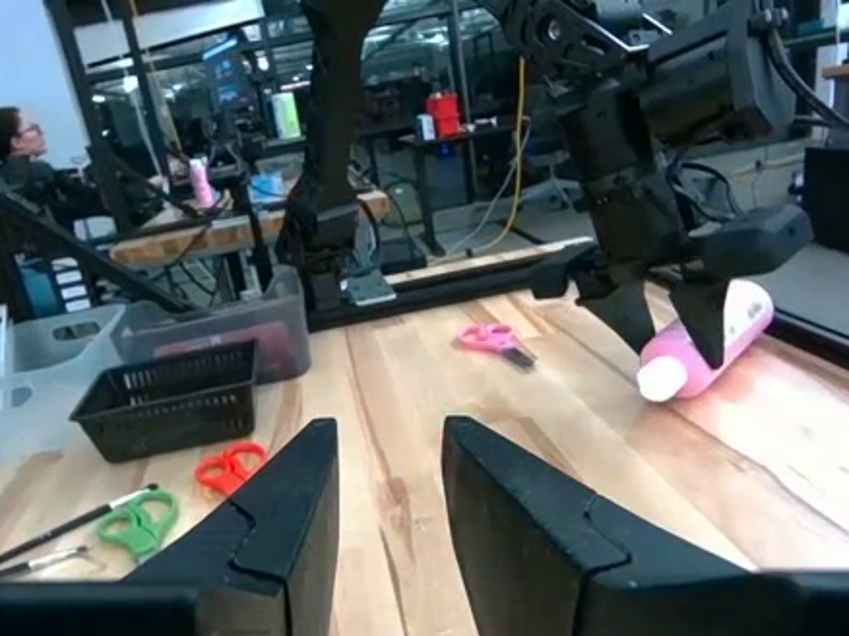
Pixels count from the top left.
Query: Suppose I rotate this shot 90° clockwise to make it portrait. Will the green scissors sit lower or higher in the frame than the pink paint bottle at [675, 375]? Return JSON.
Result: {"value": "higher"}
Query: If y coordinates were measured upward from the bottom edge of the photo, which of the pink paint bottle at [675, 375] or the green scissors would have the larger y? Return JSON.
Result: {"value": "the pink paint bottle"}
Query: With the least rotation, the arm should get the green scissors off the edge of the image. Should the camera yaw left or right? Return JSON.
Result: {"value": "right"}
